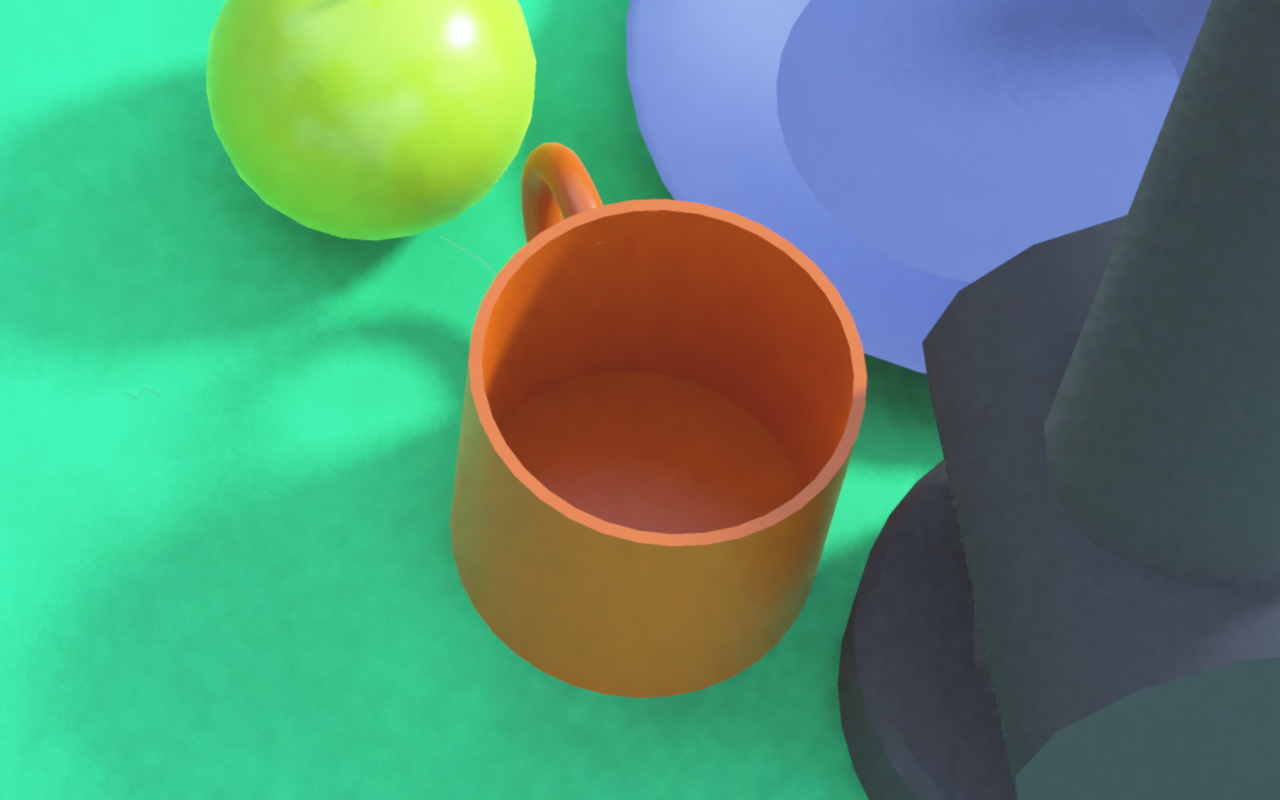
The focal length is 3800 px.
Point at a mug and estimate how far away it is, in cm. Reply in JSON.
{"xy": [649, 431], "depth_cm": 94.8}
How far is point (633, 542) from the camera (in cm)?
84.7
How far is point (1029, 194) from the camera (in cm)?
99.4
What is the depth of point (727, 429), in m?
0.95
